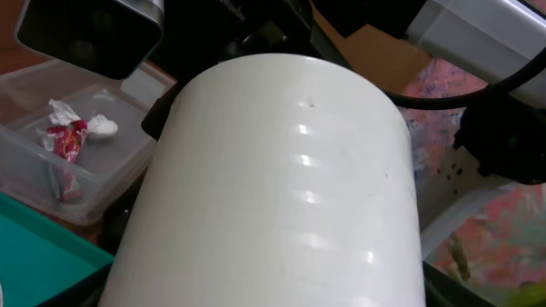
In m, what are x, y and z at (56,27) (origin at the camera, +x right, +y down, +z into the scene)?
(-0.076, -0.044, 0.102)

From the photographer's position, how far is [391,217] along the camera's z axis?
6.8 cm

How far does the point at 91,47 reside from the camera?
0.354 feet

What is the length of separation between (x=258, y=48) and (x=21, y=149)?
1.111 ft

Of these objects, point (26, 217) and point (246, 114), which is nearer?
point (246, 114)

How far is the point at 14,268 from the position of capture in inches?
12.51

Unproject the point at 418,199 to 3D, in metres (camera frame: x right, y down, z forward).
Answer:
(0.179, 0.056, 0.363)

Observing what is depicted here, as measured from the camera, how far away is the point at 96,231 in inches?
15.59

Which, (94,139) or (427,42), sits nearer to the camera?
(427,42)

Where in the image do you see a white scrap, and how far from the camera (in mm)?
(103, 125), 495 mm

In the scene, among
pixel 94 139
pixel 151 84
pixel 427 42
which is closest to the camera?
pixel 427 42

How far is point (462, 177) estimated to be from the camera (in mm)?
316

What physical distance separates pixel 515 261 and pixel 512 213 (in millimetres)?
175

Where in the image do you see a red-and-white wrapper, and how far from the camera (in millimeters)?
(67,135), 439 millimeters

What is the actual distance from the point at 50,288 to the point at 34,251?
0.051 metres

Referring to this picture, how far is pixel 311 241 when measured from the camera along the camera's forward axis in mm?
56

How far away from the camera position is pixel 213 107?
6.9 centimetres

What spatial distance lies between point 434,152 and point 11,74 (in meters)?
1.023

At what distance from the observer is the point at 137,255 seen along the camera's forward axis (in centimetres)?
6.0
